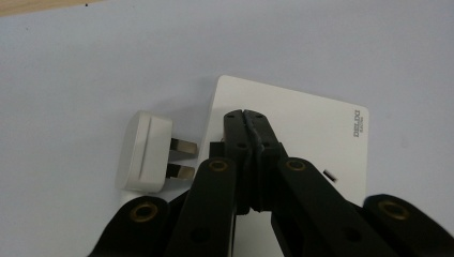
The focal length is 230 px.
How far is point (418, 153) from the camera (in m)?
0.151
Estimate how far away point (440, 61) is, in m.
0.170
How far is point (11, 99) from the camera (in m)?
0.132
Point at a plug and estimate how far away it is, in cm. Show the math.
Pixel: (144, 170)
Edges: (151, 191), (166, 118)
Size in pixels = sqrt((166 - 151)^2 + (191 - 118)^2) = 75 px
Physical size: about 3.3 cm
Depth = focal length * physical size / size in pixels = 230 * 3.3 / 75 = 10.1 cm
